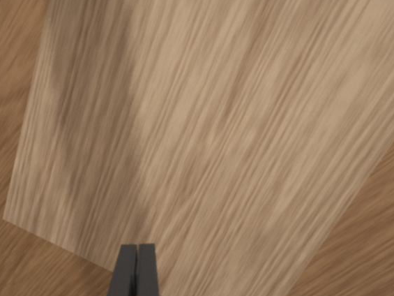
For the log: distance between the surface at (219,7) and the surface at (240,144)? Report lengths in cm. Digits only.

9.4

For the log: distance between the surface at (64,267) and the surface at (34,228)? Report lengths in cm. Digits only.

4.7

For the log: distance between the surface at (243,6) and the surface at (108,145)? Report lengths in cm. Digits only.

14.1

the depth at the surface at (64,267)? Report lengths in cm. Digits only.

31.8

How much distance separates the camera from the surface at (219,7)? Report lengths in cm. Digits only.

21.7

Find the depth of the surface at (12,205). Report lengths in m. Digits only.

0.302

